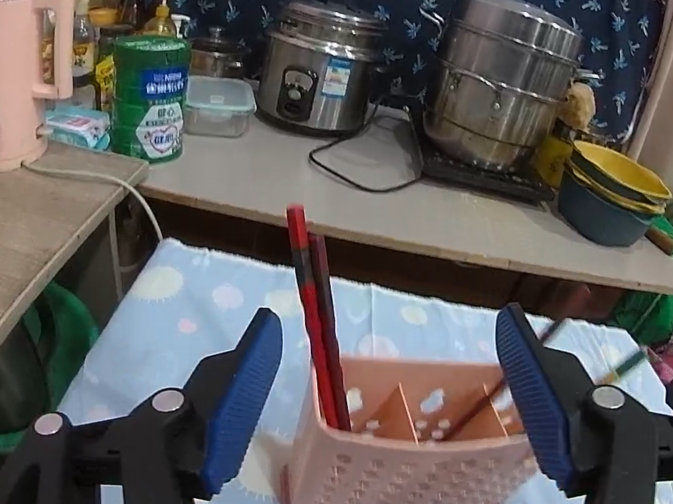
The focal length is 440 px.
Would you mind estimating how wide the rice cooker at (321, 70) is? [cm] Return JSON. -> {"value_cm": 22.6}
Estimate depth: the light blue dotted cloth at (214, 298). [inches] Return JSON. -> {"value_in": 17.3}
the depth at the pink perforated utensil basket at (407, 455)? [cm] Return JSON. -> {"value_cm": 20.7}
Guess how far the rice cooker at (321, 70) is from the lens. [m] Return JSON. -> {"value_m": 0.808}
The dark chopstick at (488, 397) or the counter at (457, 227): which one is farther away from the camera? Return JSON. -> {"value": "counter"}
